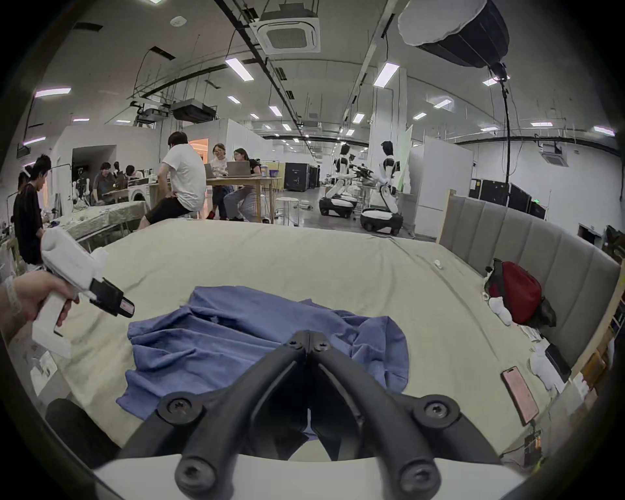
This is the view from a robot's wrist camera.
Q: For the spot at pixel (x=464, y=329) and the spot at pixel (x=428, y=234), whose distance to the camera is larger?
A: the spot at pixel (x=428, y=234)
Q: Which sits closer to the camera, the spot at pixel (x=240, y=200) or the spot at pixel (x=202, y=122), in this frame?
A: the spot at pixel (x=240, y=200)
Q: the spot at pixel (x=412, y=387) vs the spot at pixel (x=230, y=150), which is further away
A: the spot at pixel (x=230, y=150)
Q: depth of the spot at pixel (x=197, y=125)
[meters]
A: 5.27 meters
